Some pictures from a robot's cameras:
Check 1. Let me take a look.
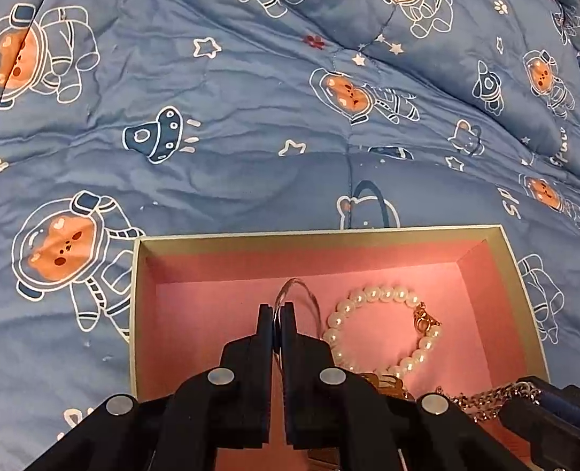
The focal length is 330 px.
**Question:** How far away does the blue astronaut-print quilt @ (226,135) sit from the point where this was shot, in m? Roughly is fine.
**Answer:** Depth: 0.24 metres.

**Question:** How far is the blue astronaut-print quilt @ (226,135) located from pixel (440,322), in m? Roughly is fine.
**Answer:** About 0.20 metres.

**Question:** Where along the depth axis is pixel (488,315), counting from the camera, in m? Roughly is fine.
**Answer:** 0.18 metres, roughly.

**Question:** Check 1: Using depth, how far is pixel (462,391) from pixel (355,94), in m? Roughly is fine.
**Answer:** ~0.27 metres

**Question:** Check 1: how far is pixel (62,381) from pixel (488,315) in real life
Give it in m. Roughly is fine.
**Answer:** Roughly 0.25 metres.

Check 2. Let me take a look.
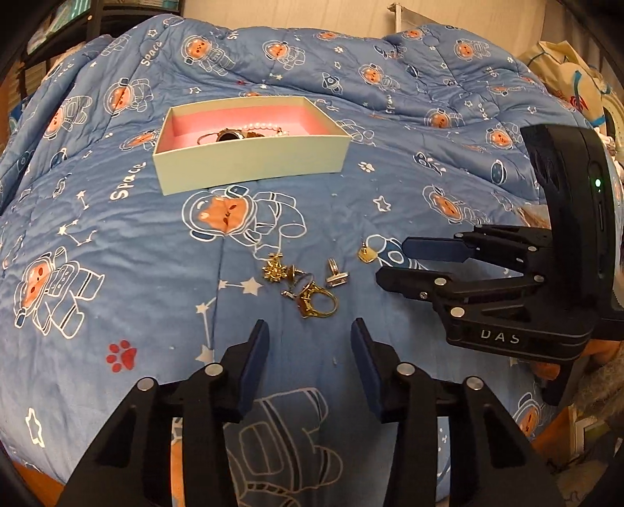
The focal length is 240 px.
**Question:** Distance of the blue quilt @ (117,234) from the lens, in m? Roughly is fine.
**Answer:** Its depth is about 0.15 metres.

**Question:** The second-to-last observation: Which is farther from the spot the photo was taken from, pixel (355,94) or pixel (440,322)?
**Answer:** Pixel (355,94) is more distant.

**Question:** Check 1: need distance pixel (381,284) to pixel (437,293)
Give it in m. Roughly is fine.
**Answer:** They're about 0.04 metres apart.

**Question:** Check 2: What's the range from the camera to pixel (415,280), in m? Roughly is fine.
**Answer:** Pixel (415,280) sits about 0.13 metres away.

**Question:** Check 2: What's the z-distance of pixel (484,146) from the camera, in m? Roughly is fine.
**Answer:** That's 0.40 metres.

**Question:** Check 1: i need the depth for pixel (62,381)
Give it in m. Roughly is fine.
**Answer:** Roughly 0.12 metres from the viewpoint.

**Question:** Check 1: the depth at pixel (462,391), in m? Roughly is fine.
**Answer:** Pixel (462,391) sits about 0.16 metres away.

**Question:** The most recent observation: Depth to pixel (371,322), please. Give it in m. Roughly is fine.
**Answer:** Approximately 0.14 metres.

